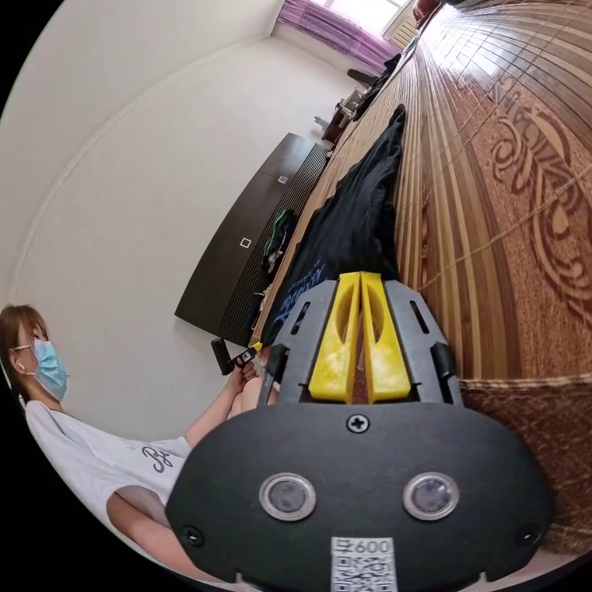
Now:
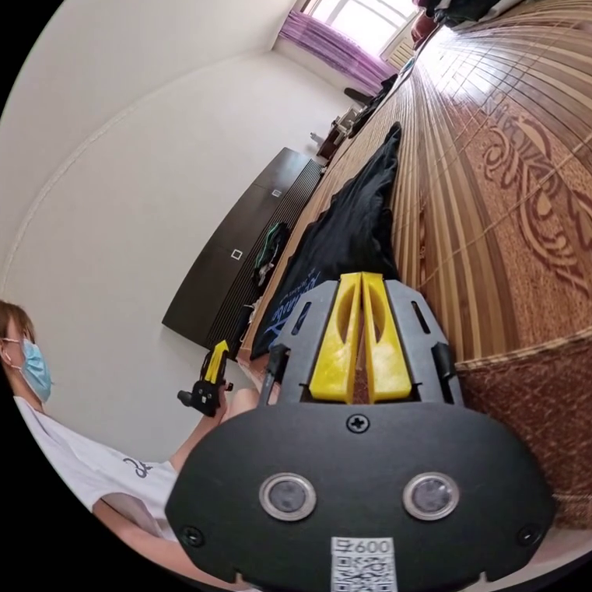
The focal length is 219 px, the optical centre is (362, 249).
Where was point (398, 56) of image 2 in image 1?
[401, 35]
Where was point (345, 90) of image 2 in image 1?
[349, 72]
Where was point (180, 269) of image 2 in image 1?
[190, 261]
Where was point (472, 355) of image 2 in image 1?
[472, 373]
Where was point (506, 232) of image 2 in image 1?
[515, 246]
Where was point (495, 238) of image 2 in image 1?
[503, 251]
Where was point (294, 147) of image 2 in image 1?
[298, 132]
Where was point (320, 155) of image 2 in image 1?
[325, 138]
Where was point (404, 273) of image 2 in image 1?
[405, 272]
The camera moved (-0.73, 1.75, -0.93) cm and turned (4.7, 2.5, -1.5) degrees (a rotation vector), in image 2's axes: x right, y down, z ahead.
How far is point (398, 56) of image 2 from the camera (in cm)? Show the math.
Same point in image 1: (401, 35)
Lens distortion: too large to triangulate
Depth ≈ 349.7 cm
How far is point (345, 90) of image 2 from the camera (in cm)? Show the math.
Same point in image 1: (349, 72)
Lens distortion: too large to triangulate
Depth ≈ 441.9 cm
